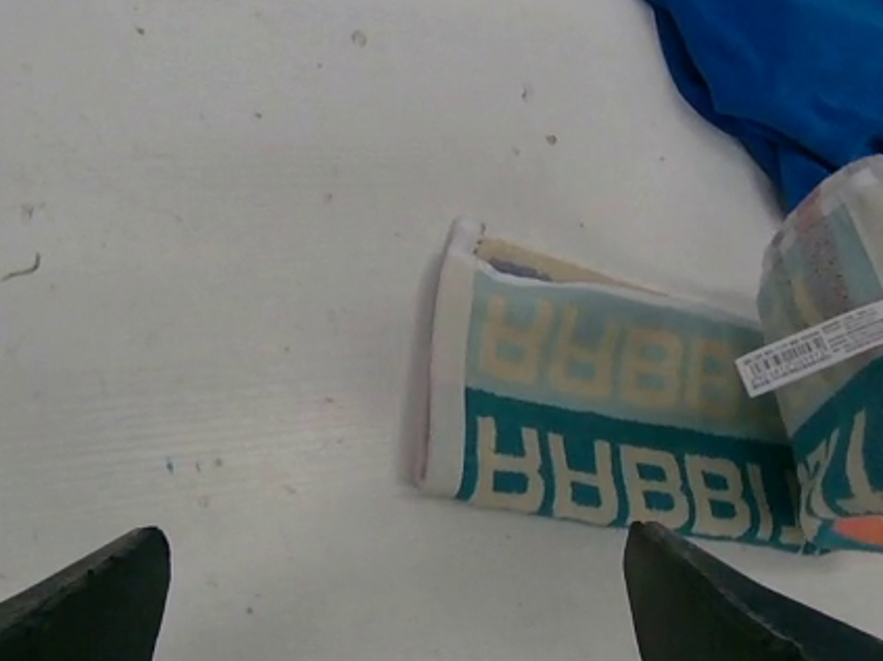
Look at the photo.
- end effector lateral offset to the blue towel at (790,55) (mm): 202 to the right
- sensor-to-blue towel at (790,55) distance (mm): 445
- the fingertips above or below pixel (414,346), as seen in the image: below
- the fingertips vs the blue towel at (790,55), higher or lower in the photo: lower
